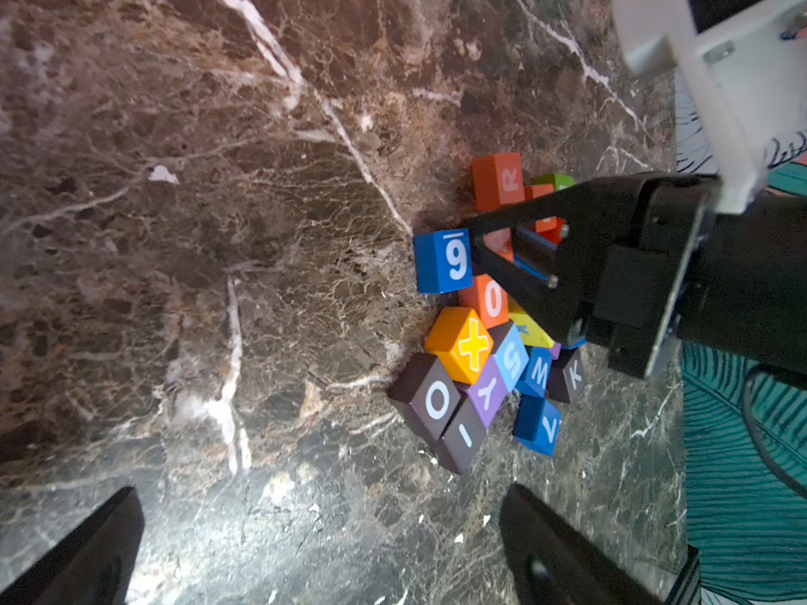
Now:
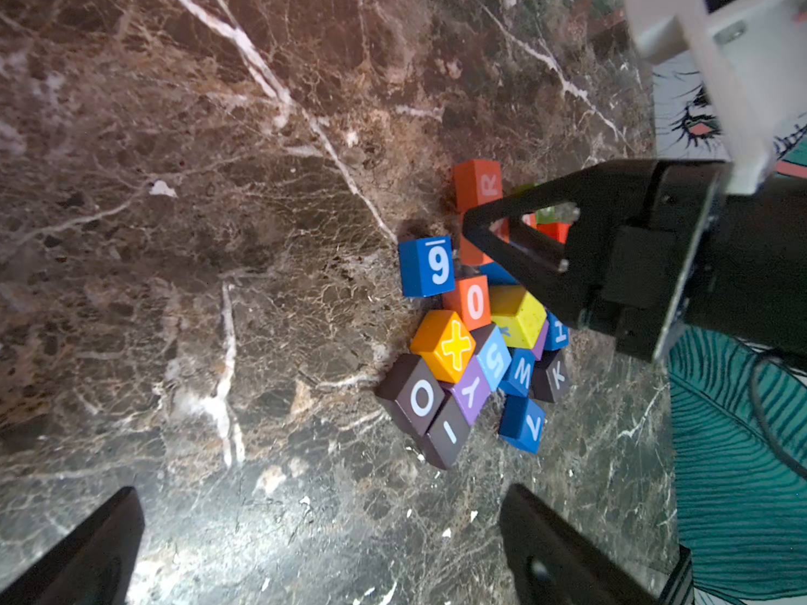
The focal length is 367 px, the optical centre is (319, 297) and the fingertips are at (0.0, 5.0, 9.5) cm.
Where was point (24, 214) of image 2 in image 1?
[9, 201]
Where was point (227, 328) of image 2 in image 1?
[233, 326]
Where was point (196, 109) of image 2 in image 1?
[200, 87]
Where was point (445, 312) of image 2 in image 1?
[462, 309]
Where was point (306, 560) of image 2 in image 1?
[314, 570]
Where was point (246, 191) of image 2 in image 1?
[254, 178]
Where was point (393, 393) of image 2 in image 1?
[407, 395]
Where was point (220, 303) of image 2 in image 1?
[225, 300]
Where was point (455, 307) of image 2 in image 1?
[472, 304]
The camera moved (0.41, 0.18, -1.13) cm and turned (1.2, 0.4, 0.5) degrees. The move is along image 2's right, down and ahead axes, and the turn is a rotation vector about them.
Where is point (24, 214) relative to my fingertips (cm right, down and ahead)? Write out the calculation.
Match in image 1: (9, 201)
Lens distortion: small
Without the rotation = (9, 201) rotated by (-1.2, -0.4, -0.5) degrees = (5, 211)
Parallax in x = 5 - 24 = -19 px
Pixels from centre = 5 - 319 = -314 px
Depth = (focal length · move right - pixels from centre · move ahead) / parallax = (367 · 0.41 - (-314) · (-1.13)) / (-19) = (150.47 - 354.82) / (-19) = -204.35 / (-19) = 10.8 cm
Right of the camera = (x - centre x) · depth / focal length = (24 - 319) · 10.8 / 367 = -8.7 cm
Down from the camera = (y - centre y) · depth / focal length = (214 - 297) · 10.8 / 367 = -2.4 cm
From the fingertips = (right, down, depth) - fingertips = (-8.7, -2.4, 10.8) - (0.0, 5.0, 9.5) = (-8.7, -7.4, 1.3) cm
Between the fingers? no
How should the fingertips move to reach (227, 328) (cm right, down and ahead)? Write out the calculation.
Match in image 1: (233, 326)
Lens distortion: small
Without the rotation = (233, 326) rotated by (-1.2, -0.4, -0.5) degrees = (230, 335)
Parallax in y = 335 - 328 = 7 px, too small to triangulate
Depth by eye ≈ 15.2 cm
Right of the camera = (x - centre x) · depth / focal length = (227 - 319) · 15.2 / 367 = -3.8 cm
Down from the camera = (y - centre y) · depth / focal length = (328 - 297) · 15.2 / 367 = 1.3 cm
From the fingertips = (right, down, depth) - fingertips = (-3.8, 1.3, 15.2) - (0.0, 5.0, 9.5) = (-3.8, -3.7, 5.7) cm
Between the fingers? no
